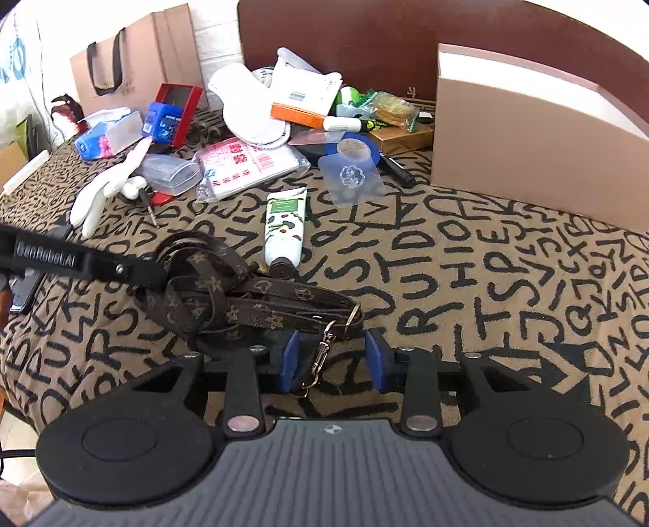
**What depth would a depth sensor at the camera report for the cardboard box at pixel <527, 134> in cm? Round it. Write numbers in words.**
Twenty-two centimetres.

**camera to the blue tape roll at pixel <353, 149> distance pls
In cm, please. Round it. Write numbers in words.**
Thirty centimetres.

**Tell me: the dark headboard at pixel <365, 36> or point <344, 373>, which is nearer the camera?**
Point <344, 373>.

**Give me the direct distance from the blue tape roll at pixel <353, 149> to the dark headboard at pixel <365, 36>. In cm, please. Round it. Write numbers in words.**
Twenty-nine centimetres.

